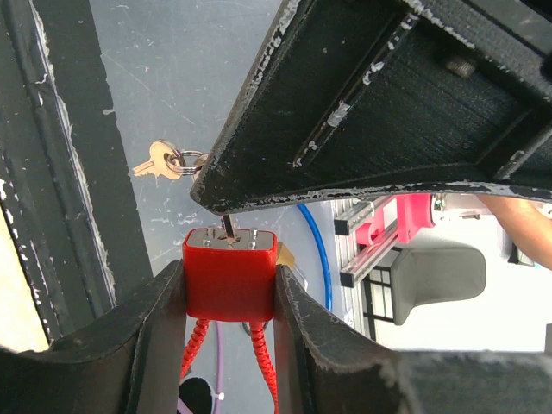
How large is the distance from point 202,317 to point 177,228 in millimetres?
282

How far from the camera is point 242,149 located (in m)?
0.107

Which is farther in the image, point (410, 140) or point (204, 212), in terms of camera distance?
point (204, 212)

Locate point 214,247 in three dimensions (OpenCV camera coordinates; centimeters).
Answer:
(-2.1, 1.4, 12.5)

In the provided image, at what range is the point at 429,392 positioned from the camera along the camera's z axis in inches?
1.27

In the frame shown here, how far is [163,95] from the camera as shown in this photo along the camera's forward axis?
0.381 m

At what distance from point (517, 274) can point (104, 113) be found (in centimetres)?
257.6

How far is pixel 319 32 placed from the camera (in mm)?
88

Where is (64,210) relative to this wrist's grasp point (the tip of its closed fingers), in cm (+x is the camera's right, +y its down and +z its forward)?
(-16.4, -2.2, 15.8)

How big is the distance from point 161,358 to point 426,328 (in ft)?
9.197

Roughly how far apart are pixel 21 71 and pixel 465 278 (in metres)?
2.585

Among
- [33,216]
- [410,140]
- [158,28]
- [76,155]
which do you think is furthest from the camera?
[158,28]

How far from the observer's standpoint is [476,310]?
94.68 inches

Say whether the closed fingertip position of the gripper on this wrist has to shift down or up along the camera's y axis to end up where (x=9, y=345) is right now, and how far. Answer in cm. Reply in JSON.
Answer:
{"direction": "down", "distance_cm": 8.4}

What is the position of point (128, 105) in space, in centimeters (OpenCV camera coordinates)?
(-14.2, -9.8, 34.9)

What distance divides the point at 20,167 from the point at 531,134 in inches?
12.66

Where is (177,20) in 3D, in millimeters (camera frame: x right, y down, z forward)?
(-107, -201, 392)

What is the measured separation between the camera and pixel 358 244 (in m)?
0.801

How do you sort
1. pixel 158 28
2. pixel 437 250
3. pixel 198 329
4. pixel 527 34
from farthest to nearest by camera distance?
1. pixel 437 250
2. pixel 158 28
3. pixel 198 329
4. pixel 527 34

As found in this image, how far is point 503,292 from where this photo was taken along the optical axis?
2331 millimetres

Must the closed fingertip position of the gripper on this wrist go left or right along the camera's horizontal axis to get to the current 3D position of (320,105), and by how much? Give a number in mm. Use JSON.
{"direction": "right", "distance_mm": 30}

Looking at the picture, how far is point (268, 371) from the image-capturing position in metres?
0.151

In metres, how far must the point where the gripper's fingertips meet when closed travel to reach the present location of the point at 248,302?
0.020

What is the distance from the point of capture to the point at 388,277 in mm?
2452

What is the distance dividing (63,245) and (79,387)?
0.304 metres

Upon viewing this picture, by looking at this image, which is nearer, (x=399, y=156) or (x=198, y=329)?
(x=399, y=156)

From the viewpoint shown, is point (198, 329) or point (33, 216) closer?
point (198, 329)
